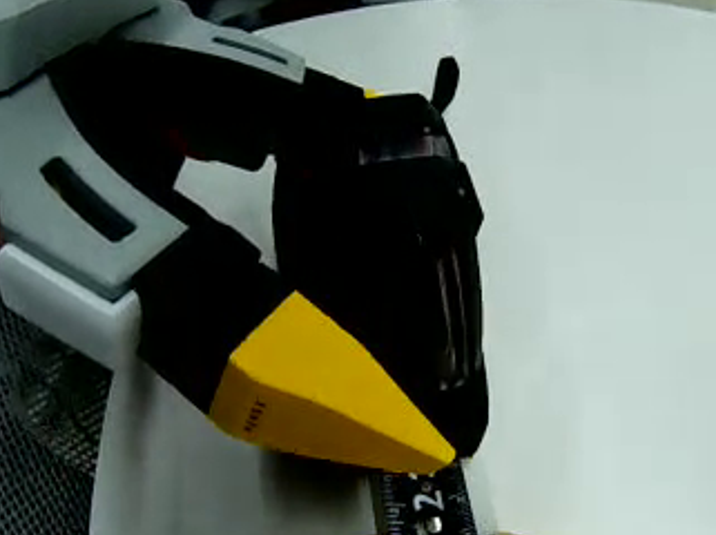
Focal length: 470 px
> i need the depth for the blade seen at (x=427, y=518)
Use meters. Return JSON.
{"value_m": 0.103}
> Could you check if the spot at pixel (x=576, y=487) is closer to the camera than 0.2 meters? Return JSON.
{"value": true}
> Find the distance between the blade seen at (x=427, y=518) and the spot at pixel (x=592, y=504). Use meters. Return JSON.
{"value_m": 0.054}
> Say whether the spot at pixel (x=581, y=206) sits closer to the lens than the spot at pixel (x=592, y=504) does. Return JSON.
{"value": false}
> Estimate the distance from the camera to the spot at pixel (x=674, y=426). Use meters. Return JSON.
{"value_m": 0.123}
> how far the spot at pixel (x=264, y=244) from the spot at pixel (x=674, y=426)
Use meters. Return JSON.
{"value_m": 0.182}
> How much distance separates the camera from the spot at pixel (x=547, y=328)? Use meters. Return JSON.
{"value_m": 0.157}
